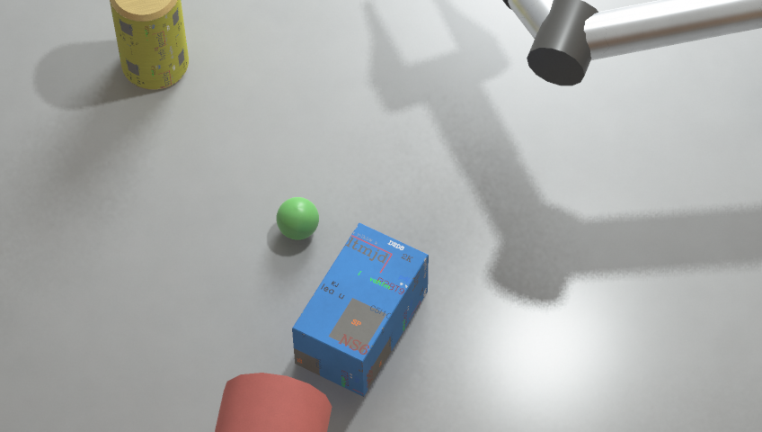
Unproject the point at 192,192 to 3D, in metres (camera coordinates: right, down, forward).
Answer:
(-0.178, -0.023, 2.211)

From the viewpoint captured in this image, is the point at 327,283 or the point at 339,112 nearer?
the point at 327,283

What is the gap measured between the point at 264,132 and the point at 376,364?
0.284 m

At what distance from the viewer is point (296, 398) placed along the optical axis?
1.581 m

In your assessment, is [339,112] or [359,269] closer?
[359,269]

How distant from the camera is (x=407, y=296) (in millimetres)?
2089

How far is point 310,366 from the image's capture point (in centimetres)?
210.3

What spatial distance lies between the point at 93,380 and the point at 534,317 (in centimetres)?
40.6

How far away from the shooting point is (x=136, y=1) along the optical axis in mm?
2175

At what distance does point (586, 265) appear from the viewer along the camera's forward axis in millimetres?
2166

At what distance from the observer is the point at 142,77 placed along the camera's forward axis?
2.251 m

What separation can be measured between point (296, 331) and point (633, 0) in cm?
52.5

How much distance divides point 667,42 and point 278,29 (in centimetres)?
45.5

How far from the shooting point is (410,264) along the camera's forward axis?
208.9 centimetres

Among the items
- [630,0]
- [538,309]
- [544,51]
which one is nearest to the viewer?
[544,51]

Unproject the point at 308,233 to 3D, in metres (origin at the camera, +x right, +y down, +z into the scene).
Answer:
(-0.067, 0.016, 2.162)

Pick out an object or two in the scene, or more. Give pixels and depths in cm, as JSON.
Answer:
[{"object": "box", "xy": [360, 309], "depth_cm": 206.6}]

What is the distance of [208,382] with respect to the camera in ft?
6.913
